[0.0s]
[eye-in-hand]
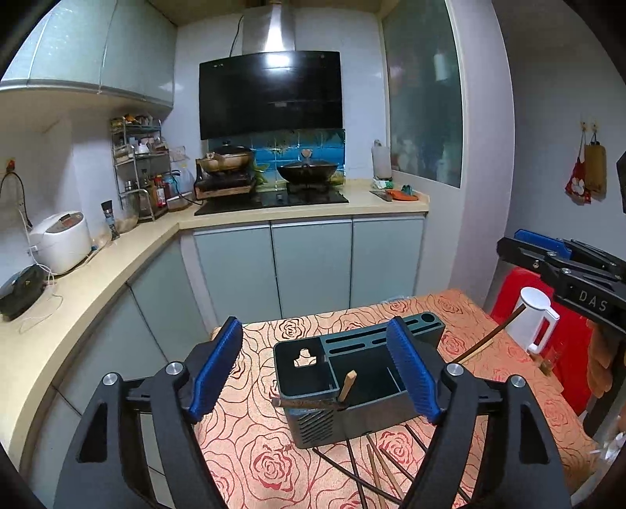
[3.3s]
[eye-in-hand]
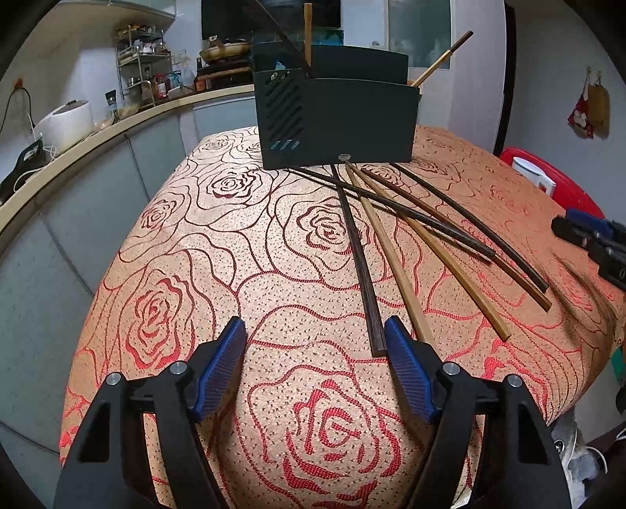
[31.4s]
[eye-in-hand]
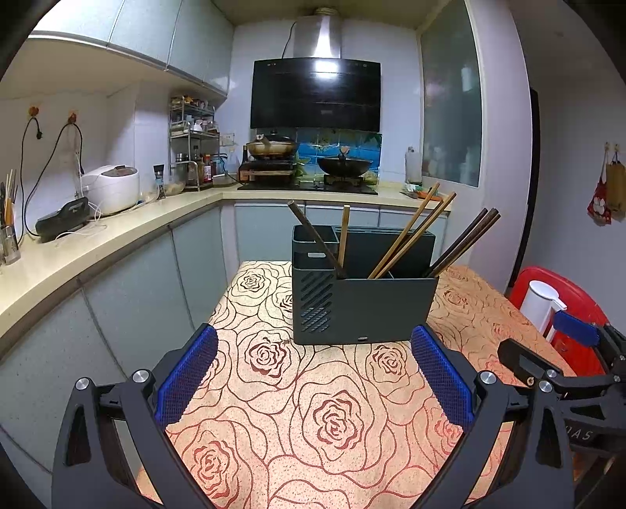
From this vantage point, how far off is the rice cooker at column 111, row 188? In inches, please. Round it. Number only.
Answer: 27
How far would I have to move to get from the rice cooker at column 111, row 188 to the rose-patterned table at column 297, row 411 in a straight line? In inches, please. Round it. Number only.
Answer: 40
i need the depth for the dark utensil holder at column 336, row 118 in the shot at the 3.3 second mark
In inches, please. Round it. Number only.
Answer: 10
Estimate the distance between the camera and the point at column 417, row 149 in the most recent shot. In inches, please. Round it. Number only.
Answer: 59
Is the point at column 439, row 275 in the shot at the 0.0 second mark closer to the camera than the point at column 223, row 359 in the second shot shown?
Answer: Nope.
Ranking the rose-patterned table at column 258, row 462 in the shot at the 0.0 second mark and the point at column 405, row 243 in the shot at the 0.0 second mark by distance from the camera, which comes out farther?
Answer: point at column 405, row 243 in the shot at the 0.0 second mark
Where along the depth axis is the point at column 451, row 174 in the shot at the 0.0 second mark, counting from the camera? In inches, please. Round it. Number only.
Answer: 34
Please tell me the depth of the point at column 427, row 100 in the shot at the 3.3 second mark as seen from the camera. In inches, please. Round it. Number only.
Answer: 35
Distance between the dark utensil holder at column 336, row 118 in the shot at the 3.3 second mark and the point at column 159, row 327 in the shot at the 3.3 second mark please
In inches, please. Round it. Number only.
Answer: 11
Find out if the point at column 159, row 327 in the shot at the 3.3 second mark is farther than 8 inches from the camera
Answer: Nope.
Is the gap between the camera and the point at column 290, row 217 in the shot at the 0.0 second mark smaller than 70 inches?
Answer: Yep.
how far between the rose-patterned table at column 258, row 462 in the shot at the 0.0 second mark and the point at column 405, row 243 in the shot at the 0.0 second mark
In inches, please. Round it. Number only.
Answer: 44
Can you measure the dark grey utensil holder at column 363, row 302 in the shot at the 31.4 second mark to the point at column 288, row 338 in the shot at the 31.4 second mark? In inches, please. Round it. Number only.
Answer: 5
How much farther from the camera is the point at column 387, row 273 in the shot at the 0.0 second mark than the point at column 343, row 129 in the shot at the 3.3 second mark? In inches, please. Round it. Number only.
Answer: 37
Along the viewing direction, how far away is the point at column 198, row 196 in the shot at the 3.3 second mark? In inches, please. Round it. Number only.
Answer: 10
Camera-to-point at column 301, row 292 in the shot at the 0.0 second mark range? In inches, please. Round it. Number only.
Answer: 47
